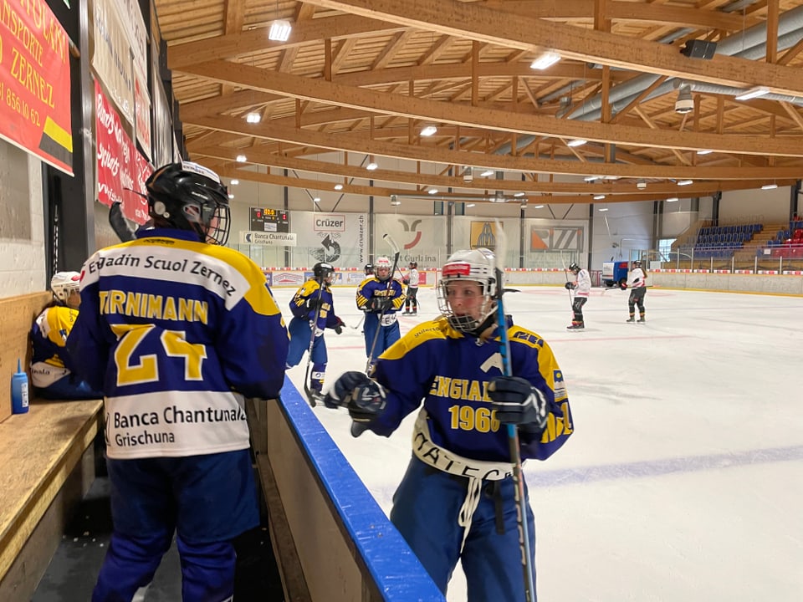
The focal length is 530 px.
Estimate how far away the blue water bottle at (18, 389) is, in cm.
232.2
